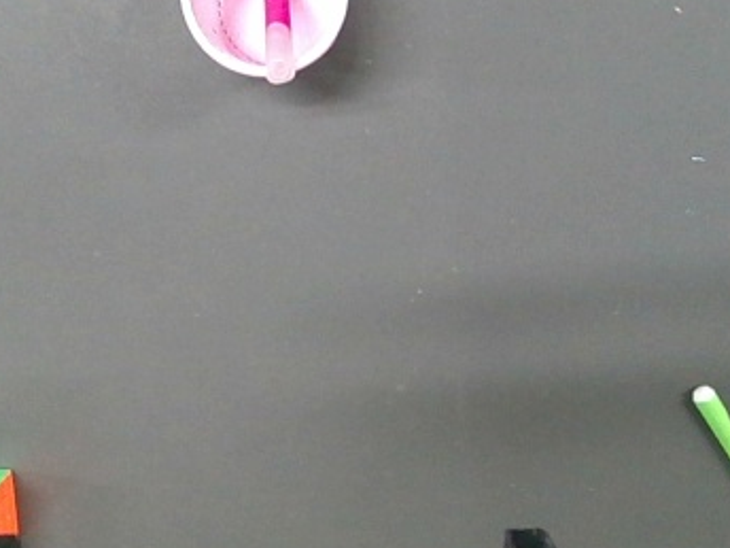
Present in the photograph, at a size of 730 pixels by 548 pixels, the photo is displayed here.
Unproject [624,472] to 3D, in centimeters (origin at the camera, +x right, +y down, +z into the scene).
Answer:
(18.8, 14.4, 60.7)

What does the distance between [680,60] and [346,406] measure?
1.059 ft

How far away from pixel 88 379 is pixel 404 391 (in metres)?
0.228

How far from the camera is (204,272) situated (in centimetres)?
56.9

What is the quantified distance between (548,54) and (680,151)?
0.110 meters

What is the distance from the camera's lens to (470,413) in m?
0.595

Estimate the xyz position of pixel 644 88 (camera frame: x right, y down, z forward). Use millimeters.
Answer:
(182, -121, 547)

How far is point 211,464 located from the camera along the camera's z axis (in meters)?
0.600

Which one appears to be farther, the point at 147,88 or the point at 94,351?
the point at 94,351

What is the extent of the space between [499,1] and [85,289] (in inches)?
13.42

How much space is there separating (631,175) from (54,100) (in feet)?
1.280

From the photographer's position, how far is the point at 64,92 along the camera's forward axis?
1.770 feet

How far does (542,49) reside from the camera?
541 millimetres

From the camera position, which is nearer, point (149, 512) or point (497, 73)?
point (497, 73)

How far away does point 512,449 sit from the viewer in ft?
1.973

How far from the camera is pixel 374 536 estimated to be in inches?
24.23

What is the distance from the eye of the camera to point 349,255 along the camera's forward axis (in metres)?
0.568

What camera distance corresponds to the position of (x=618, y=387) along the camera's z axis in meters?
0.592

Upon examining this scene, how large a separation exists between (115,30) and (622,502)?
1.599ft

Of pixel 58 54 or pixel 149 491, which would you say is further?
pixel 149 491

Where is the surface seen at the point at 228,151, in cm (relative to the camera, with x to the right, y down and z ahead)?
(-9.3, -8.2, 55.1)
